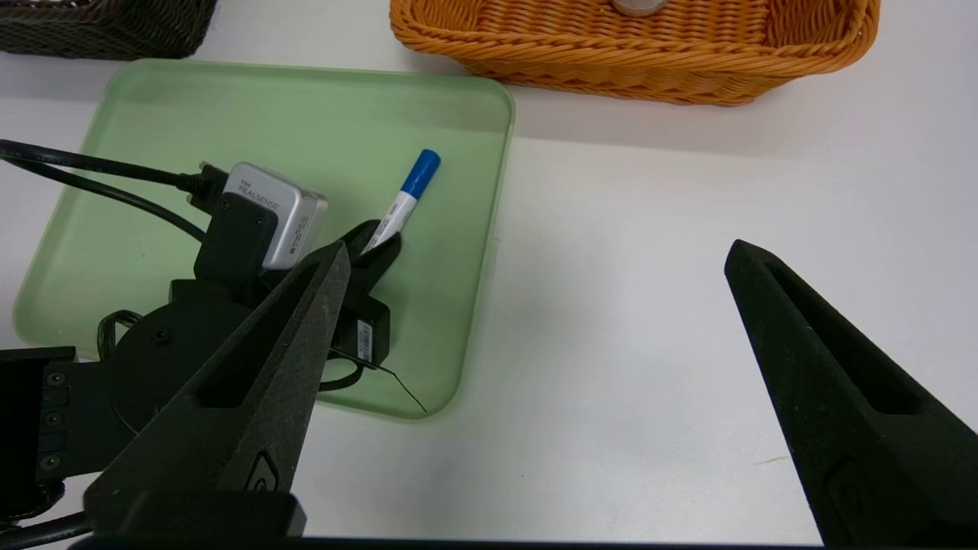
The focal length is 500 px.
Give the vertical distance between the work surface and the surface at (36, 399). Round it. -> It's 16 cm up.
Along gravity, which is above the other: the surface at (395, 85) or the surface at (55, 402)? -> The surface at (55, 402) is higher.
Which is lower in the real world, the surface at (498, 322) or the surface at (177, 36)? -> It's the surface at (498, 322).
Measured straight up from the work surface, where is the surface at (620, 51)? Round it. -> Its height is 9 cm.
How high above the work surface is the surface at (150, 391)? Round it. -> It's 16 cm up.
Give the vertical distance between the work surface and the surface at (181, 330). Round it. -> It's 16 cm up.
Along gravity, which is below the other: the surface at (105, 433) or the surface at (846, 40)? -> The surface at (846, 40) is lower.
